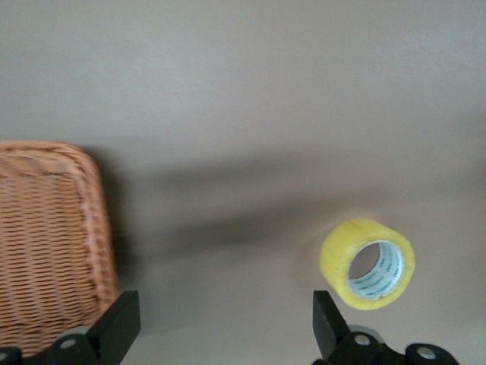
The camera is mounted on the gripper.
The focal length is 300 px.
**Question:** For a two-finger grasp, how wide is the tape? Tell me briefly.
**Answer:** 122 millimetres or so.

**Question:** How far from the camera would you say the tape is? Tell me briefly.
**Answer:** Close to 384 millimetres.

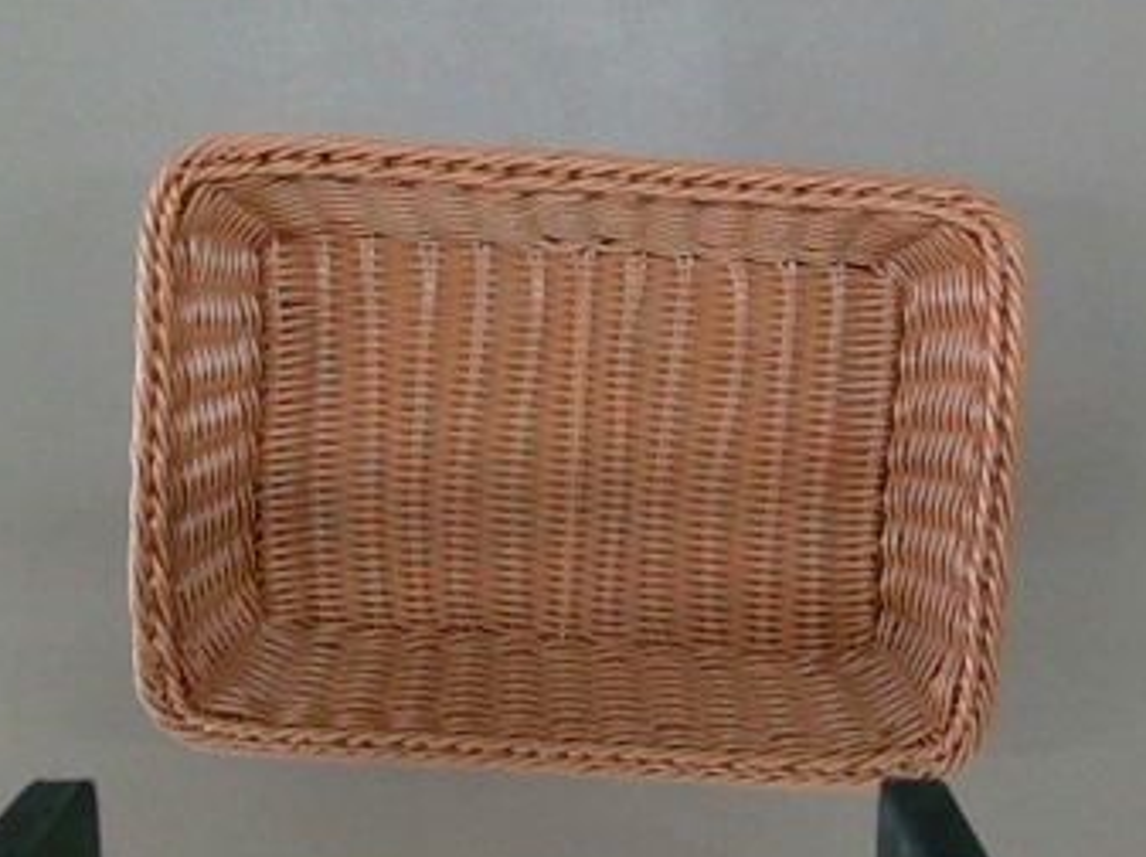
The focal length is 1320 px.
**Question:** For a two-finger grasp, how wide is the brown basket? Tell me briefly.
**Answer:** 237 millimetres or so.

**Question:** How far from the camera would you say the brown basket is? Tell me briefly.
**Answer:** Close to 567 millimetres.

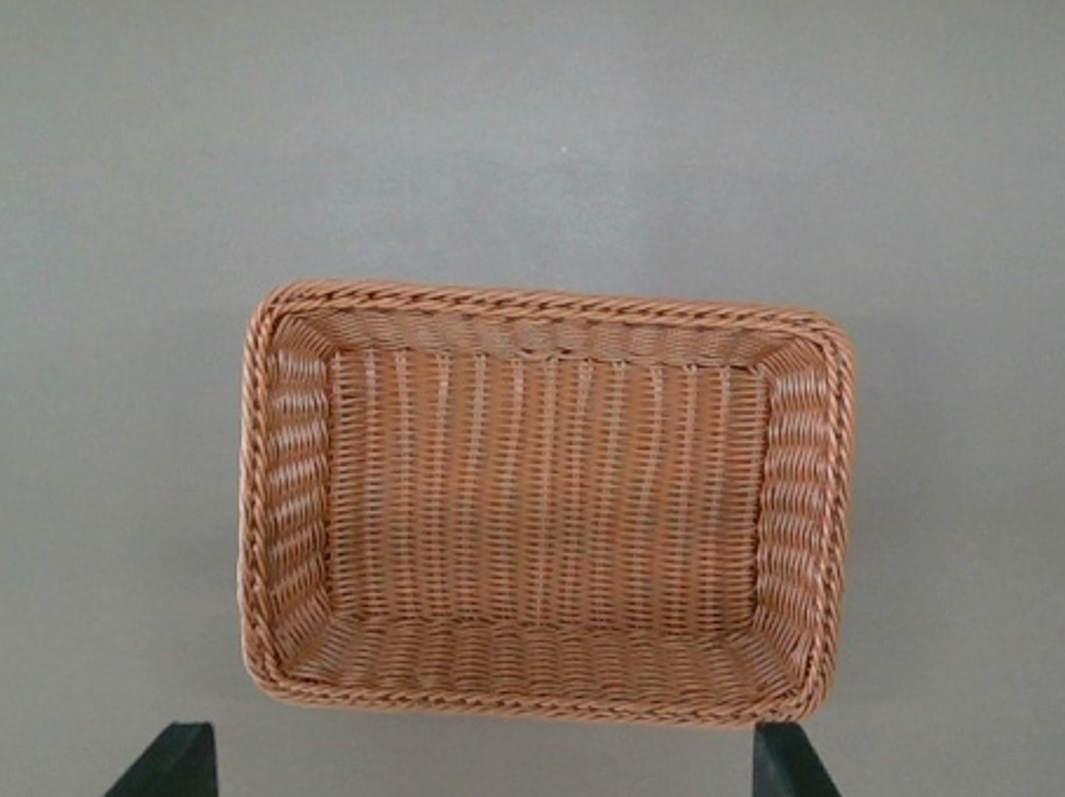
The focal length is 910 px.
**Question:** How far from the camera would you say the brown basket is? Tell me briefly.
**Answer:** Close to 568 millimetres.

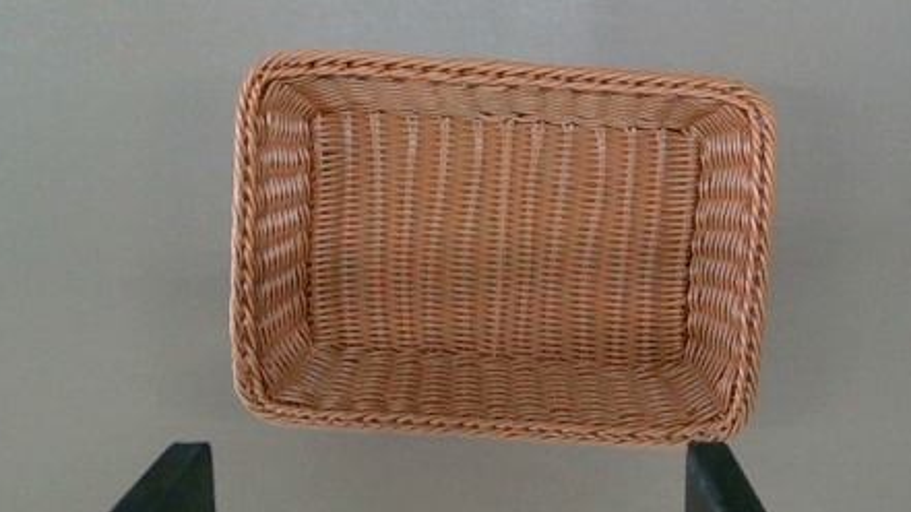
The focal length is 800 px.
**Question:** How far from the camera would you say the brown basket is? Tell me briefly.
**Answer:** Close to 567 millimetres.

